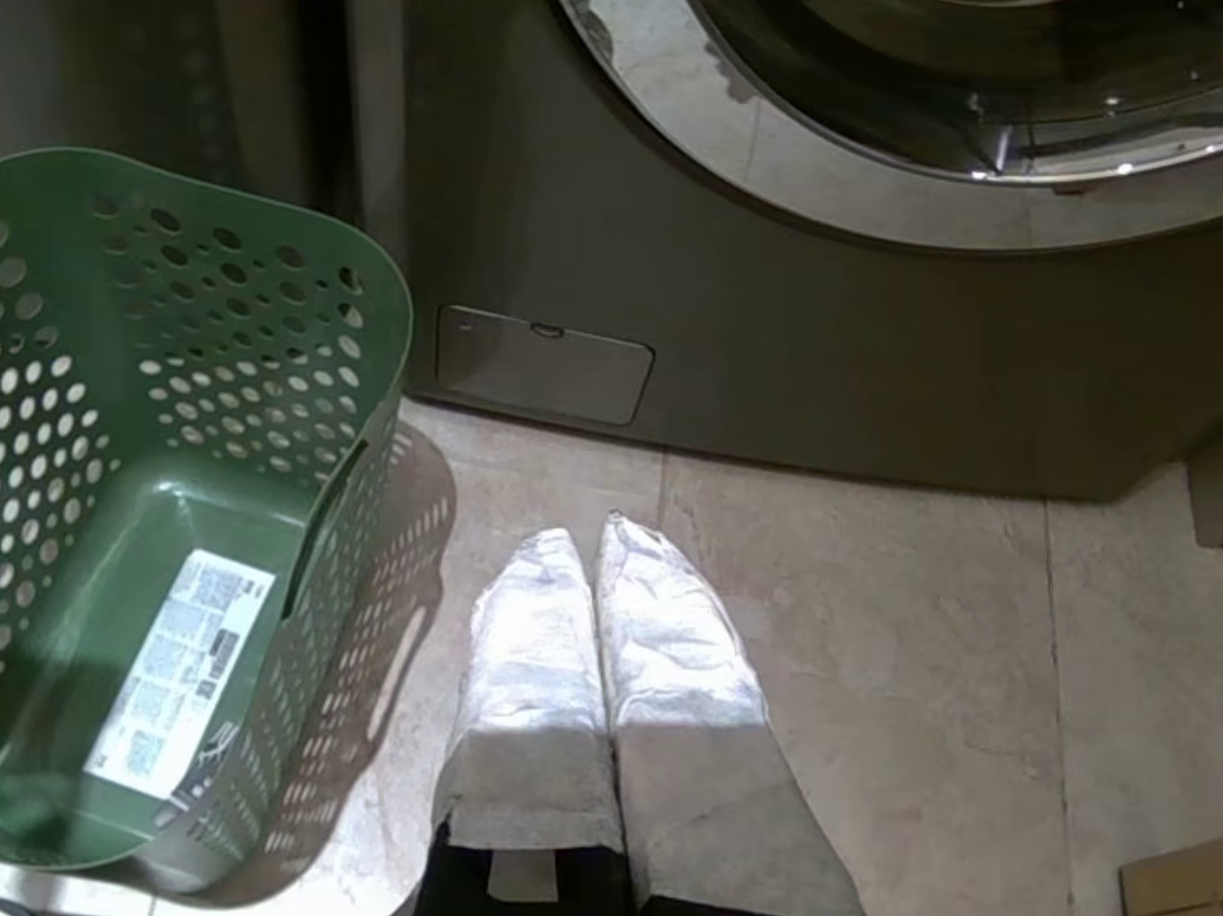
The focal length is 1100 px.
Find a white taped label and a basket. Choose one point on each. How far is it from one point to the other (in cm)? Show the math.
White taped label: pixel (178, 678), depth ≈ 83.5 cm
Basket: pixel (5, 606), depth ≈ 77.6 cm
Gap across the image ≈ 12.0 cm
Depth gap = 83.5 − 77.6 = 5.9 cm
Distance = √(gap across the image² + depth gap²) = √(12.0² + 5.9²) = 13.4 cm
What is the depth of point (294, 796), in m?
0.806
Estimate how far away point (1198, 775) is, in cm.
85.7
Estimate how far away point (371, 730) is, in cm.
83.2
